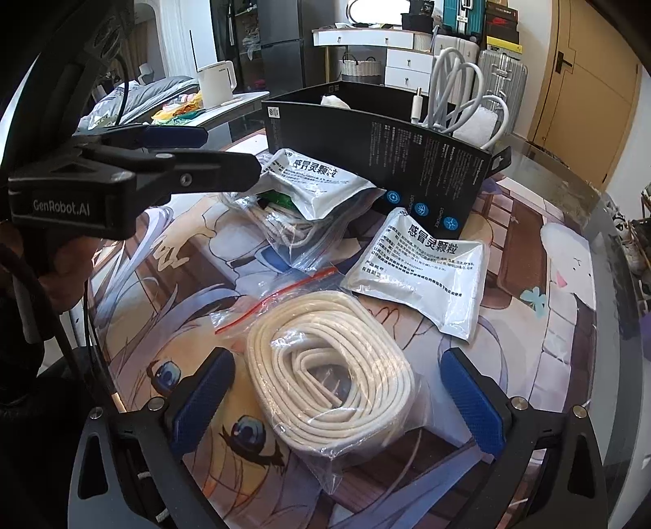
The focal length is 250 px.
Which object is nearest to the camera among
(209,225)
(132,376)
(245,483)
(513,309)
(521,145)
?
(245,483)

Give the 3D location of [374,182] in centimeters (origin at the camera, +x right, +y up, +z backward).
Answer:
(2.5, 6.9, -16.1)

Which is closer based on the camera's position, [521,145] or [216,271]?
[216,271]

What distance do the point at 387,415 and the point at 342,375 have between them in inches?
1.18

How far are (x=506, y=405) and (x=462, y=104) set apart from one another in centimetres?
15.7

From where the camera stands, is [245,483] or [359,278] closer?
[245,483]

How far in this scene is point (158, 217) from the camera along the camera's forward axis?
0.188 m

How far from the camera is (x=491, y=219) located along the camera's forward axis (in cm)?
18.0

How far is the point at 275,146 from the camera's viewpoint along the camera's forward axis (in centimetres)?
19.0

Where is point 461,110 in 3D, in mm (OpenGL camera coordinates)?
(76, 106, -113)

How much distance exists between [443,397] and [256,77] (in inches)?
118.27

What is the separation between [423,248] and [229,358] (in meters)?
0.122

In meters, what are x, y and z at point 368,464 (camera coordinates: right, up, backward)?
(0.013, -0.079, -0.087)

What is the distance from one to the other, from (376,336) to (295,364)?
3.6 centimetres

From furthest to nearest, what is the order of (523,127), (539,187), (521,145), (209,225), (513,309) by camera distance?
1. (523,127)
2. (521,145)
3. (539,187)
4. (209,225)
5. (513,309)

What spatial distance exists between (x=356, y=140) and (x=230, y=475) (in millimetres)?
201

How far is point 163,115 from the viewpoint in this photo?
2.617 feet

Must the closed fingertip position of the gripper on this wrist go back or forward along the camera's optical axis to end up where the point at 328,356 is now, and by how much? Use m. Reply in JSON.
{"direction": "back", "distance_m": 0.026}

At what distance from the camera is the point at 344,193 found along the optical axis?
138 millimetres

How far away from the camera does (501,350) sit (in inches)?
4.55

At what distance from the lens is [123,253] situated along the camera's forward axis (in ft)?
0.533

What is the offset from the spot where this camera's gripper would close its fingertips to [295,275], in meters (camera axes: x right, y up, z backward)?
(-0.026, 0.040, -0.016)

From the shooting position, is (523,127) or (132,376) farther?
(523,127)

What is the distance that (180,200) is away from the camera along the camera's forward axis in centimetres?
20.2

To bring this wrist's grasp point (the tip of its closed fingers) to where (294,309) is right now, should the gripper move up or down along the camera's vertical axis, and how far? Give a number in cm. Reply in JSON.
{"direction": "up", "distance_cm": 2.4}

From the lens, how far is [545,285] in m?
0.140

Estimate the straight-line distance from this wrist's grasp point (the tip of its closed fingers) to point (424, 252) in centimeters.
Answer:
7.6
